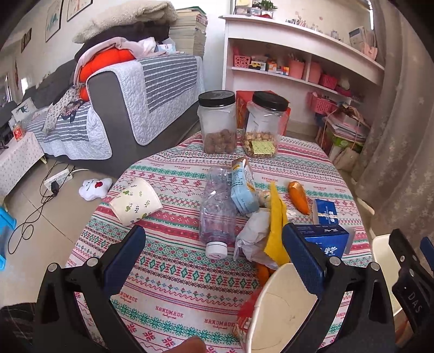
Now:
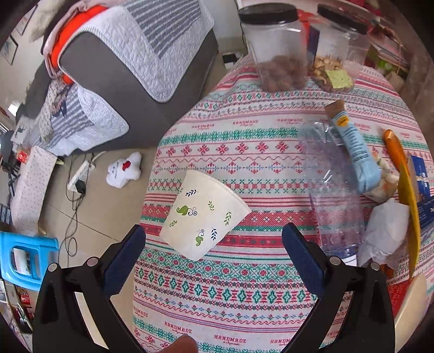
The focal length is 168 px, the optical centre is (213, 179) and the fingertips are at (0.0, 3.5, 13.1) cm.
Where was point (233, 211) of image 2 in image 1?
[151, 200]
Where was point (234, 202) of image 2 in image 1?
[153, 197]
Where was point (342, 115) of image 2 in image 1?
[236, 164]
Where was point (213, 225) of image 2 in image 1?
[138, 204]
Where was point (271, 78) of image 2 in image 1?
[211, 144]
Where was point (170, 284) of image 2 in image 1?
[101, 244]
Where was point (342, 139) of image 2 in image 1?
[231, 178]
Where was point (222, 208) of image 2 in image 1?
[146, 197]
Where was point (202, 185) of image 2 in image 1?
[140, 183]
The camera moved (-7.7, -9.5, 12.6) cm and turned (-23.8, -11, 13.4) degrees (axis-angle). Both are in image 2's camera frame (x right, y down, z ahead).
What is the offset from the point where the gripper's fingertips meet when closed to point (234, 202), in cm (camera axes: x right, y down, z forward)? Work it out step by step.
Match in image 1: (153, 197)
Lens distortion: small
Without the rotation = (153, 197) rotated by (23.8, 11, -13.4) degrees = (184, 137)
Parallax in y = 137 - 202 = -65 px
Pixels from centre = 137 - 179 = -42 px
Depth = (focal length × move down - pixels from centre × move ahead) / parallax = (168 × (-9.5) - (-42) × 12.6) / (-65) = (-1596 - (-529.2)) / (-65) = -1066.8 / (-65) = 16.4 cm
Right of the camera = (x - centre x) × depth / focal length = (234 - 213) × 16.4 / 168 = 2.0 cm
Down from the camera = (y - centre y) × depth / focal length = (202 - 179) × 16.4 / 168 = 2.2 cm
From the fingertips = (right, down, depth) - fingertips = (2.0, 2.2, 16.4) - (0.0, 3.5, 13.1) = (2.0, -1.3, 3.3) cm
Would the fingertips close on that exact spot? no
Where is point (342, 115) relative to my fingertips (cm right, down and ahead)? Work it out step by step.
Match in image 1: (236, 164)
Lens distortion: too large to triangulate
Depth by eye ≈ 15.0 cm
Right of the camera ≈ 16.0 cm
Down from the camera ≈ -7.9 cm
From the fingertips = (right, down, depth) - fingertips = (16.0, -7.9, 15.0) - (0.0, 3.5, 13.1) = (16.0, -11.4, 1.9) cm
Would the fingertips close on that exact spot? no
